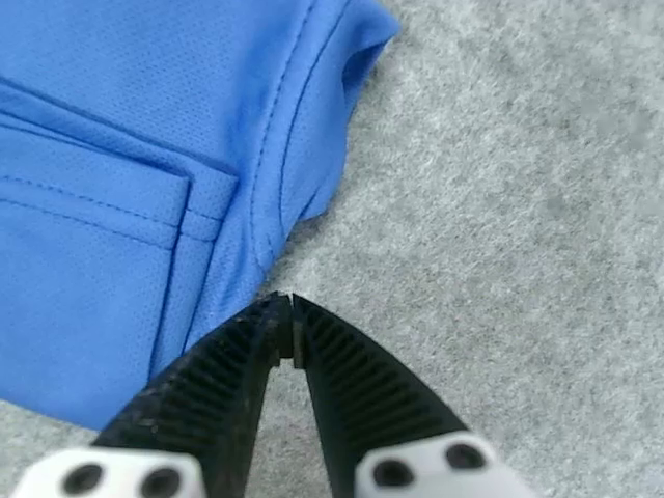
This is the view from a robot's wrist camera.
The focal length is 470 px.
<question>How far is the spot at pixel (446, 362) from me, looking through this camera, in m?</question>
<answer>0.172 metres</answer>
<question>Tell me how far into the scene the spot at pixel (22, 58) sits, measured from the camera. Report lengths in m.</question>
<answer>0.116 metres</answer>
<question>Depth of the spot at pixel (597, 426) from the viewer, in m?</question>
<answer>0.194 metres</answer>
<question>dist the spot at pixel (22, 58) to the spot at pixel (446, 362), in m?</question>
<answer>0.158 metres</answer>
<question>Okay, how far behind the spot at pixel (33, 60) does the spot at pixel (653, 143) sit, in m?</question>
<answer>0.046 metres</answer>
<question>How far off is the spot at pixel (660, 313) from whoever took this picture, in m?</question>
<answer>0.181 metres</answer>
